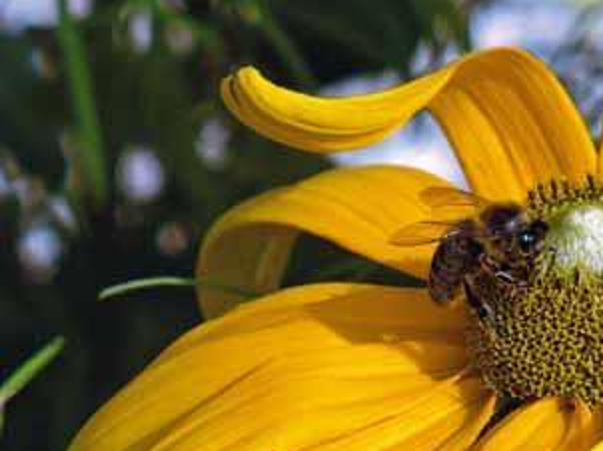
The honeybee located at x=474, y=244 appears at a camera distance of 23 centimetres.
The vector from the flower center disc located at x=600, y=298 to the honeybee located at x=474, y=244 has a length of 1 centimetre.
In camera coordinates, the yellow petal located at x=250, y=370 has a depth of 23 centimetres.
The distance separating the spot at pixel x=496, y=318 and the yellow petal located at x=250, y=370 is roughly 2 centimetres.
